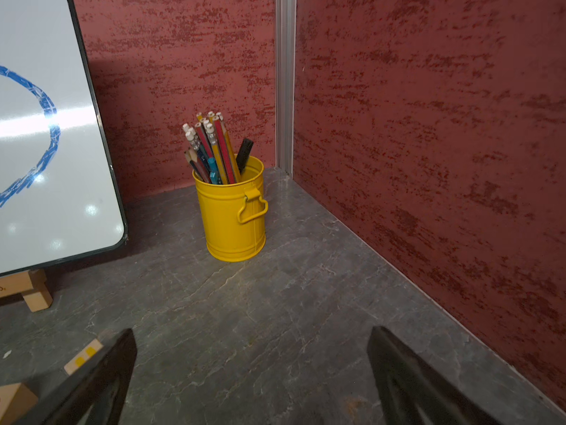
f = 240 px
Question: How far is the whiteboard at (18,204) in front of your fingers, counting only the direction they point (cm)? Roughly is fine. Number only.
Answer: 18

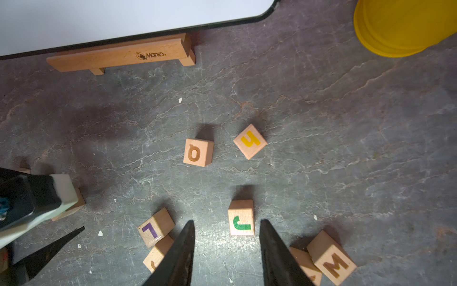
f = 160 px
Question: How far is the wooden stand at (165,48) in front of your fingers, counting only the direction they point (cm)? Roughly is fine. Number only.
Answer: 14

